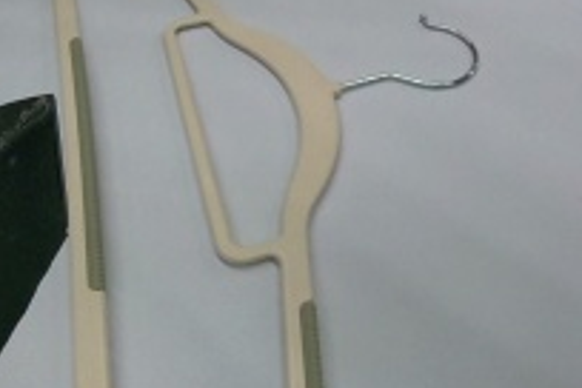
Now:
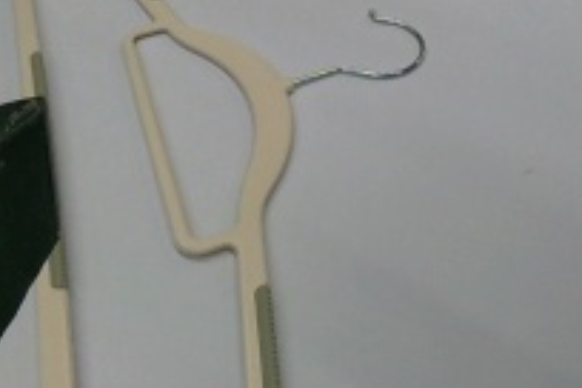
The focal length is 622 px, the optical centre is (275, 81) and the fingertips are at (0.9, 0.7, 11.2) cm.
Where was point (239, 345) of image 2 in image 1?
[282, 362]
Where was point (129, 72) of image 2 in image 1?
[171, 66]
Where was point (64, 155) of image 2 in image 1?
[102, 149]
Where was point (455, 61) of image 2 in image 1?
[506, 73]
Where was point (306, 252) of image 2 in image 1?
[353, 268]
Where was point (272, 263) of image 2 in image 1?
[317, 278]
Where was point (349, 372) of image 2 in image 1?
out of view
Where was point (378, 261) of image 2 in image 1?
[427, 282]
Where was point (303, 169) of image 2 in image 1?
[351, 180]
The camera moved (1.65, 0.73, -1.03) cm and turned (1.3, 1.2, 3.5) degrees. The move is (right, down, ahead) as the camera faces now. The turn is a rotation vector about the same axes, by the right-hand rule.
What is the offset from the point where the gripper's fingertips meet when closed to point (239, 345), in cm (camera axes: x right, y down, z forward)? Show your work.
Match in image 1: (282, 362)
Lens distortion: small
With the camera's turn undone = (282, 362) rotated by (-1.3, -1.2, -3.5) degrees = (287, 379)
Parallax in x = 287 - 239 = 48 px
Pixels from centre = 287 - 275 = 12 px
Depth = (focal length · move right - pixels from centre · move ahead) / parallax = (622 · 1.65 - 12 · (-1.03)) / 48 = (1026.3 - (-12.36)) / 48 = 1038.66 / 48 = 21.6 cm
Right of the camera = (x - centre x) · depth / focal length = (239 - 275) · 21.6 / 622 = -1.3 cm
Down from the camera = (y - centre y) · depth / focal length = (345 - 81) · 21.6 / 622 = 9.2 cm
Offset = (right, down, depth) - fingertips = (-1.3, 9.2, 21.6) - (0.9, 0.7, 11.2) = (-2.2, 8.5, 10.4) cm
Would the fingertips close on that exact spot? no
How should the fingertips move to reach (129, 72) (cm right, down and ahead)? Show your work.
Match in image 1: (171, 66)
Lens distortion: small
With the camera's turn undone = (171, 66) rotated by (-1.3, -1.2, -3.5) degrees = (157, 87)
Parallax in x = 157 - 129 = 28 px
Pixels from centre = 157 - 275 = -118 px
Depth = (focal length · move right - pixels from centre · move ahead) / parallax = (622 · 1.65 - (-118) · (-1.03)) / 28 = (1026.3 - 121.54) / 28 = 904.76 / 28 = 32.3 cm
Right of the camera = (x - centre x) · depth / focal length = (129 - 275) · 32.3 / 622 = -7.6 cm
Down from the camera = (y - centre y) · depth / focal length = (72 - 81) · 32.3 / 622 = -0.5 cm
Offset = (right, down, depth) - fingertips = (-7.6, -0.5, 32.3) - (0.9, 0.7, 11.2) = (-8.5, -1.2, 21.1) cm
Would the fingertips close on that exact spot? no
